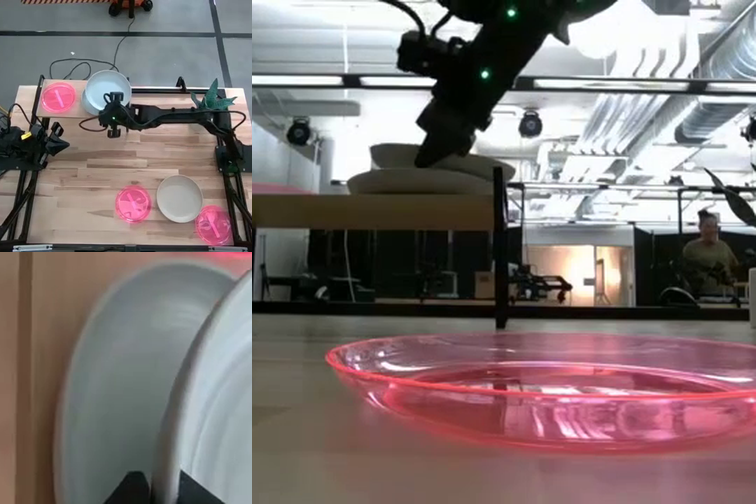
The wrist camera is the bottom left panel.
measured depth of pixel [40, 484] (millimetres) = 285
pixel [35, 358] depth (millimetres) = 319
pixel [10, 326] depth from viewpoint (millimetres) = 315
